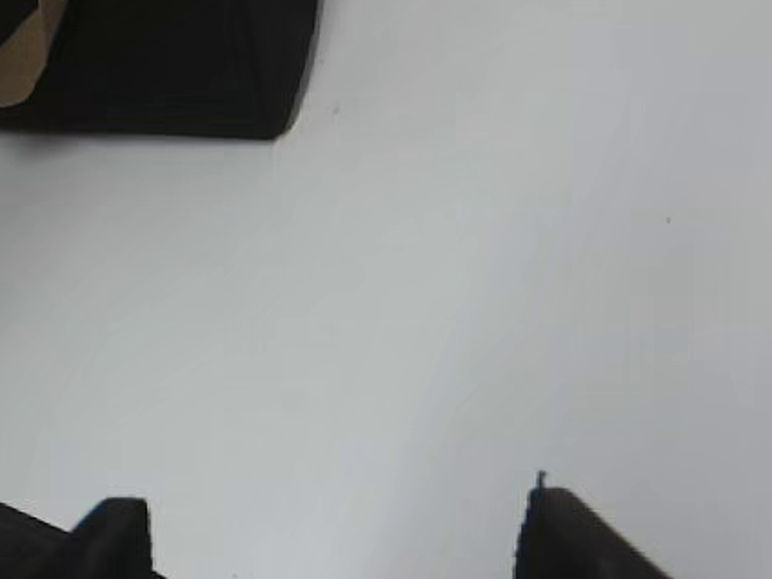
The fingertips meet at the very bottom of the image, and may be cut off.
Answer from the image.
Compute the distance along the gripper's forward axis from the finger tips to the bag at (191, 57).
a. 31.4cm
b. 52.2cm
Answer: a
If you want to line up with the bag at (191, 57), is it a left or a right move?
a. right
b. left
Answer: b
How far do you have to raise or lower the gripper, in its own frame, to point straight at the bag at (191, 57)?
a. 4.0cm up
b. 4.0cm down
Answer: a
